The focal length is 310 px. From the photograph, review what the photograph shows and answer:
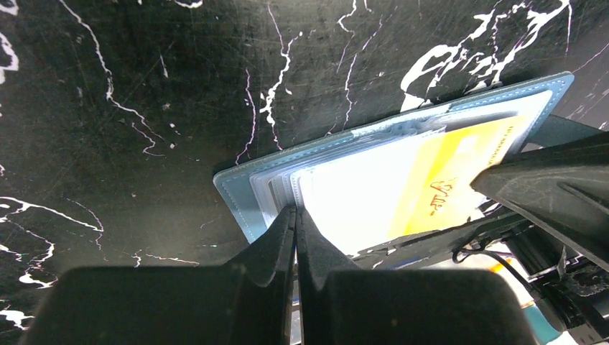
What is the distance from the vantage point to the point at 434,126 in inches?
5.18

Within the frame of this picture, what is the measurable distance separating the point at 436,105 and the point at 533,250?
0.376 m

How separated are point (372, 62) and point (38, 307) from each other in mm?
201

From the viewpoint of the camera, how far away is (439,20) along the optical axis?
0.313ft

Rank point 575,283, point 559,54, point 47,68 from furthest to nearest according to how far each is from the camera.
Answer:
point 575,283 → point 559,54 → point 47,68

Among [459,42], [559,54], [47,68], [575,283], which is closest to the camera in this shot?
[47,68]

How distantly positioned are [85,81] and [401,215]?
15.7cm

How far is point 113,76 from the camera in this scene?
76 mm

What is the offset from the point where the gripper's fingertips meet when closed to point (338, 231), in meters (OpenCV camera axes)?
(0.024, 0.013, 0.019)

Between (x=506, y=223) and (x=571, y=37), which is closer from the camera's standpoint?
(x=571, y=37)

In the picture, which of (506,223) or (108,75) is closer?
(108,75)

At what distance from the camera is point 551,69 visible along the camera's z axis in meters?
0.139

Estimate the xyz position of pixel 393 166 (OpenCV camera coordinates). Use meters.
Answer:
(0.043, -0.004, 0.139)

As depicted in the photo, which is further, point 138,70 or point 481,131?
point 481,131

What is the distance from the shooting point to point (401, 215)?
0.576 feet

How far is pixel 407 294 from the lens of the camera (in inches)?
1.23

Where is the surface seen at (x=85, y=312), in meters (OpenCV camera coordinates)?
(-0.021, 0.013, 0.030)

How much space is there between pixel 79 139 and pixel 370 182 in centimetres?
11.2

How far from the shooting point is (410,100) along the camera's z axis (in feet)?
0.403

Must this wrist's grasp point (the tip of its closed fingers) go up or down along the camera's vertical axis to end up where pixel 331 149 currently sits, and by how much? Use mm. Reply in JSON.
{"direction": "up", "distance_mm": 28}

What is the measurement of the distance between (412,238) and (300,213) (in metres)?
0.222

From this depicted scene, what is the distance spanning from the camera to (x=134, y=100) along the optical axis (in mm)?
83

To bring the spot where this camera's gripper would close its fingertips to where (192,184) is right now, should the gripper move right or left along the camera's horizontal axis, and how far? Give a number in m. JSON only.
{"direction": "left", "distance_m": 0.039}

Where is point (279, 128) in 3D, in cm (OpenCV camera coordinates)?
(-0.7, -1.7, 11.1)

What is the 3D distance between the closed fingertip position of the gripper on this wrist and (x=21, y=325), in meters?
0.168

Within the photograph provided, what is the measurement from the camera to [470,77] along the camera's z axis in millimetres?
124

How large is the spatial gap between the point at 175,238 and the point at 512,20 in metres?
0.164
